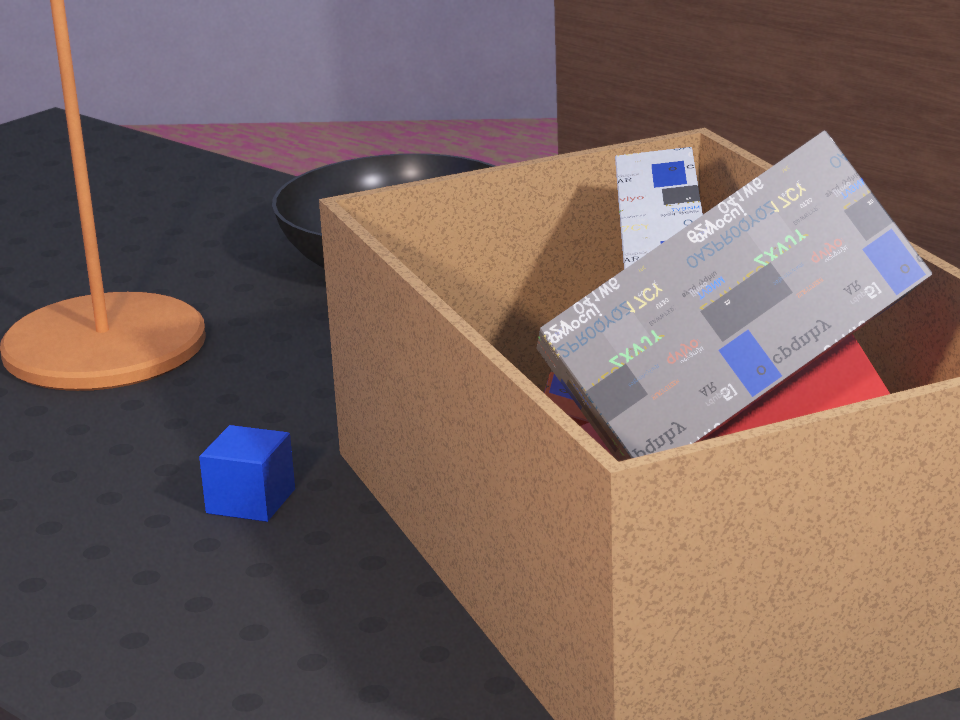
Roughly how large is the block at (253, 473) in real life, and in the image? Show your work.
Actual size ≈ 5.8 cm
Edges: (201, 467), (293, 478)
Apparent size = sqrt((293 - 201)^2 + (478 - 467)^2) = 93 px
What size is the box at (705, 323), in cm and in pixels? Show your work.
Actual size ≈ 17.7 cm
Edges: (582, 411), (878, 201)
Apparent size = sqrt((878 - 582)^2 + (411 - 201)^2) = 363 px
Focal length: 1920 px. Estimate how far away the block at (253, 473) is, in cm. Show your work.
Depth = focal length * actual size / apparent size = 1920 * 5.8 / 93 = 119.7 cm
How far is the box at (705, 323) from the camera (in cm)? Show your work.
Depth = focal length * actual size / apparent size = 1920 * 17.7 / 363 = 93.6 cm
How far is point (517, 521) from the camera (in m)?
0.934
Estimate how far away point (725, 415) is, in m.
0.921
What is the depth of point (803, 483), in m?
0.862
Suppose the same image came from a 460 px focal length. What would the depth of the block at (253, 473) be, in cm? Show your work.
Depth = focal length * actual size / apparent size = 460 * 5.8 / 93 = 28.7 cm
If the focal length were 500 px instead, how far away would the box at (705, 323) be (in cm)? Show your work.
Depth = focal length * actual size / apparent size = 500 * 17.7 / 363 = 24.4 cm
